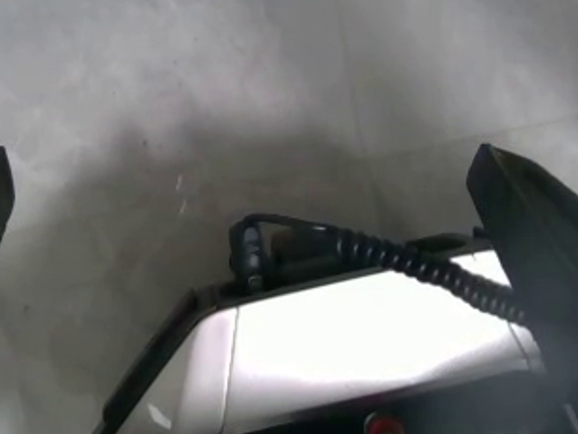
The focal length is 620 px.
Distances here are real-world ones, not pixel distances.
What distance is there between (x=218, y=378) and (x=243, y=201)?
252 millimetres

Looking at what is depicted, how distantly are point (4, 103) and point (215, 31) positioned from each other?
0.227m

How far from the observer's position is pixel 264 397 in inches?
17.72

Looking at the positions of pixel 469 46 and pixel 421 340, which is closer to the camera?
pixel 421 340

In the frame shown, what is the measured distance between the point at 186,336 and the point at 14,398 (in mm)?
342

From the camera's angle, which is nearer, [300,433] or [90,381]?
[300,433]

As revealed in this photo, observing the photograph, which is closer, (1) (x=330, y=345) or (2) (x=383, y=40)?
(1) (x=330, y=345)

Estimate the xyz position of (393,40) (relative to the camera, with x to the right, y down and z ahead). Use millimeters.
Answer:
(107, -185, 662)

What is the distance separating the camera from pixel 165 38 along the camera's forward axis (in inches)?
24.23

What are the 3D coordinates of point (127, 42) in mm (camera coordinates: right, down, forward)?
(-164, -178, 608)

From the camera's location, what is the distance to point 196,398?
43.8cm

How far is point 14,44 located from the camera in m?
0.583

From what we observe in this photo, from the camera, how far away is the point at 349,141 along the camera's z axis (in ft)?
2.192

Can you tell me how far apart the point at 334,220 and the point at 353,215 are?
0.071 ft

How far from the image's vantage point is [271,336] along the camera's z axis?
1.442 feet

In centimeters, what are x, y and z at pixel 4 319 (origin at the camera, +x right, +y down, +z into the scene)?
(-30.6, 11.1, 63.4)

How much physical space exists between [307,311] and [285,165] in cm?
25.1

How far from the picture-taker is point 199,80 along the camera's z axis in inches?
24.75

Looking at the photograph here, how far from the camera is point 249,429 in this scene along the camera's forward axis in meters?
0.454

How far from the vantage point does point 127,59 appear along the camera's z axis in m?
0.610

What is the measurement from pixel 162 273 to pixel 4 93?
9.74 inches
